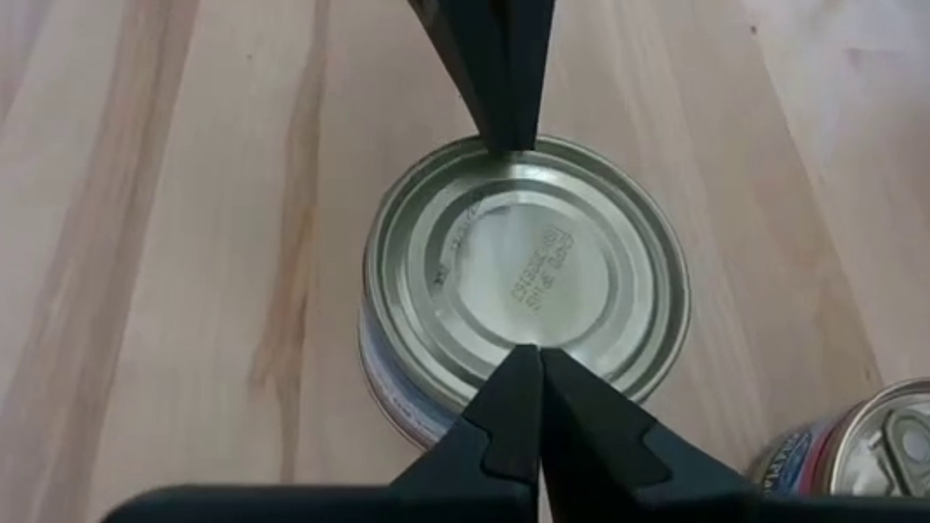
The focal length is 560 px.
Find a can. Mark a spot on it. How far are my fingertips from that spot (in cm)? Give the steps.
Where the fingertips would meet: at (544, 367), depth ≈ 10.9 cm
Can: at (525, 253), depth ≈ 12.8 cm
Ahead = object depth - fingertip depth = 12.8 - 10.9 = 1.9 cm
Right of the fingertips ≈ -0.3 cm
Down from the fingertips ≈ -2.3 cm
Straight-line distance = sqrt(ahead^2 + right^2 + down^2) = sqrt(1.9^2 + (-0.3)^2 + (-2.3)^2) = 3.0 cm
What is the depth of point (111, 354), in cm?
14.8
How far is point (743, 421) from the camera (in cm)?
17.1
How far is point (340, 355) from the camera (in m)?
0.159
